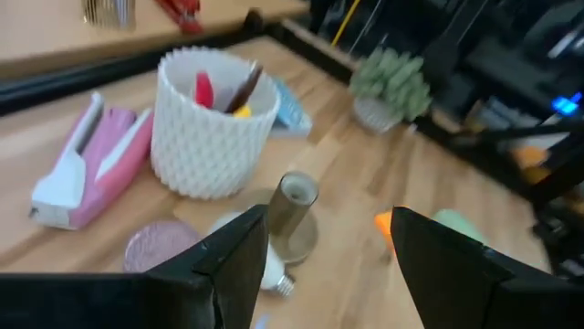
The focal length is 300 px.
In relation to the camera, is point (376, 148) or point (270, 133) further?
point (376, 148)

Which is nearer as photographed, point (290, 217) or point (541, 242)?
point (290, 217)

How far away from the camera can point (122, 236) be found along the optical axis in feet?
0.88

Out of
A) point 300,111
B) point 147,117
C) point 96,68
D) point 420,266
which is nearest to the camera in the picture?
point 420,266

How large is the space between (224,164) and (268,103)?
0.08 metres

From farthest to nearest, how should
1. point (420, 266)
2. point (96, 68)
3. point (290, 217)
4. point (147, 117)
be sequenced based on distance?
point (96, 68) > point (147, 117) > point (290, 217) > point (420, 266)

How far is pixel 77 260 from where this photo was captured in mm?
240

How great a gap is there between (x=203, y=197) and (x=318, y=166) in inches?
7.43

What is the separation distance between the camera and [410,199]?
1.569 feet

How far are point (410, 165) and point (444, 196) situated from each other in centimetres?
8.0

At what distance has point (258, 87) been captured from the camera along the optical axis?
32.6cm

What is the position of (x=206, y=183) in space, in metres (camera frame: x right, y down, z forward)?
(-0.090, 0.016, 0.303)

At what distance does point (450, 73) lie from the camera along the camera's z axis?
1.785 feet

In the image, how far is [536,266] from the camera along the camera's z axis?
48.3cm

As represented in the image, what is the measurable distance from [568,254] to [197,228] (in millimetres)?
703

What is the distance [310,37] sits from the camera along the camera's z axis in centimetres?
79.3

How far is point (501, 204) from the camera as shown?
0.58 meters

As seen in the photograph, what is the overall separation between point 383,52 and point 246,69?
12.78 inches

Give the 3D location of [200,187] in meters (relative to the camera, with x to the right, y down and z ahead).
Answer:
(-0.098, 0.021, 0.308)

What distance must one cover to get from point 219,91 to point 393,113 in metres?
0.35

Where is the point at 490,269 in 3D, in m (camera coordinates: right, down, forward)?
(0.041, 0.021, 0.061)

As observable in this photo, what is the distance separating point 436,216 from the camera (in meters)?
0.45

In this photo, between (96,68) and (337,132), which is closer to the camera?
(96,68)
